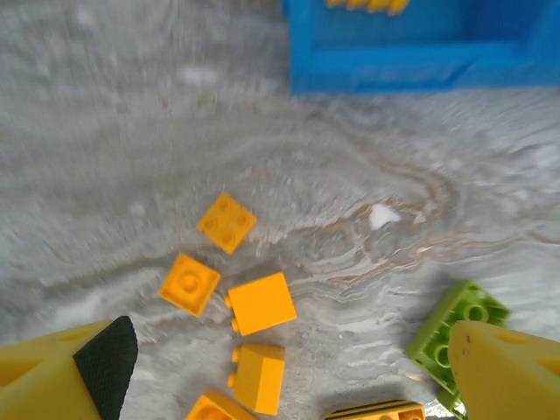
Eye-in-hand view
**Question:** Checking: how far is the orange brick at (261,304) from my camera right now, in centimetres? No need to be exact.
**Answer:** Approx. 23 cm.

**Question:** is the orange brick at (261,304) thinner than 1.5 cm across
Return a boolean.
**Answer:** False

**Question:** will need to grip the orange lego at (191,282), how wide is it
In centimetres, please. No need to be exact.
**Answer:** Approx. 3 cm.

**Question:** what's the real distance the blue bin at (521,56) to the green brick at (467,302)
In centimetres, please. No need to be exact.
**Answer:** Approx. 16 cm.

